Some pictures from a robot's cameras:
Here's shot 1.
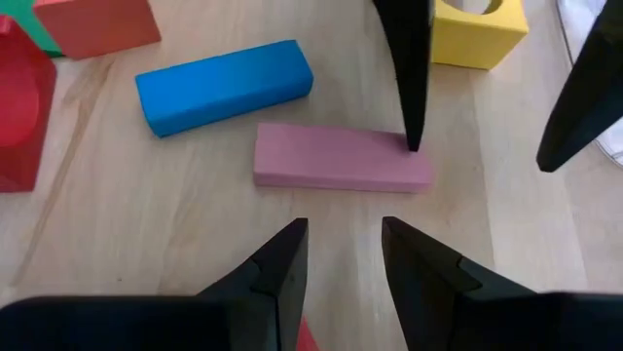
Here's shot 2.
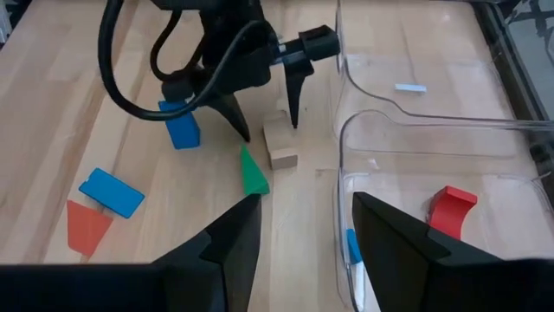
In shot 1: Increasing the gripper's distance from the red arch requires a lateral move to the right.
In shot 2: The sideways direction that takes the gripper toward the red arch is right.
